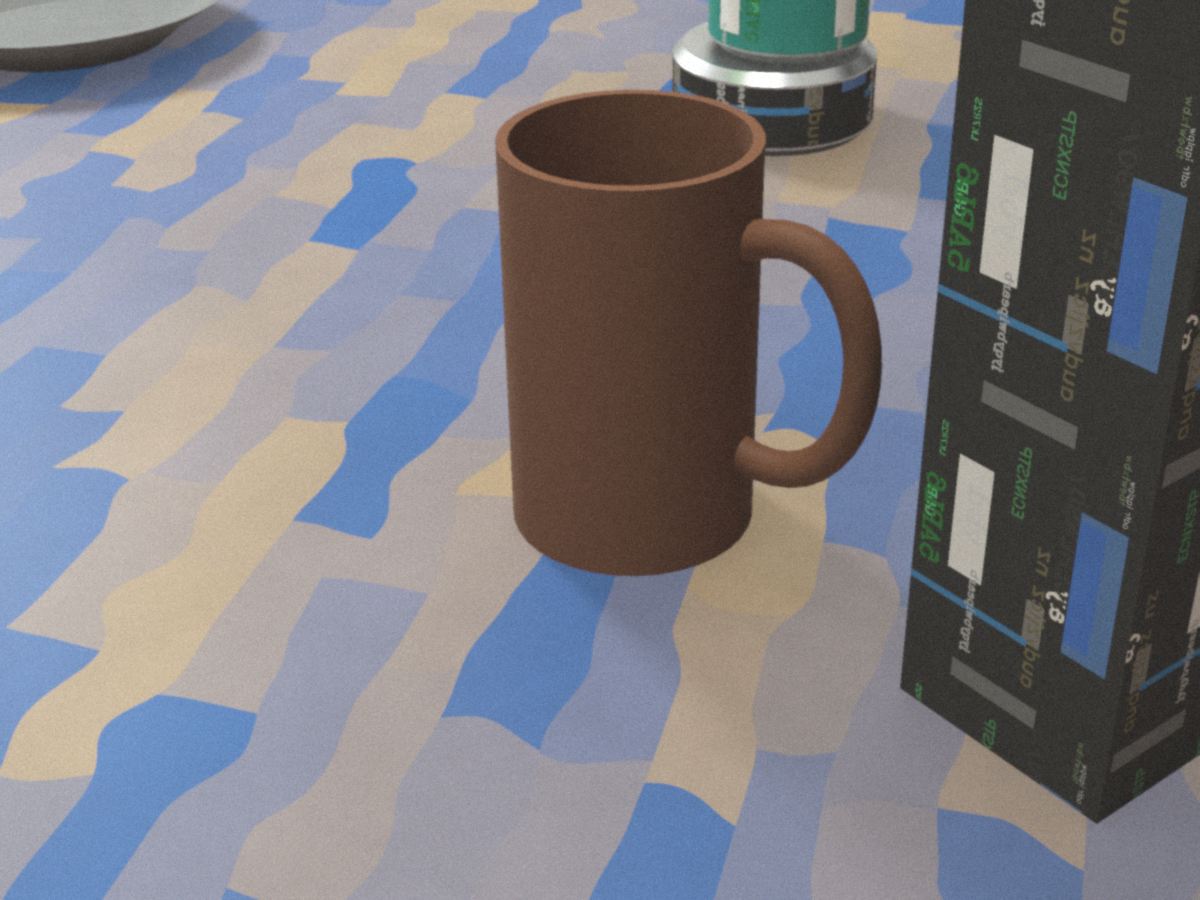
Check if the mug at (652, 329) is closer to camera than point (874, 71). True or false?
True.
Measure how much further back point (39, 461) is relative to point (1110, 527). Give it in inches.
6.7 in.
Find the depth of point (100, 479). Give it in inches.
20.4 in.
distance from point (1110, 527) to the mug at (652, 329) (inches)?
5.0 in.
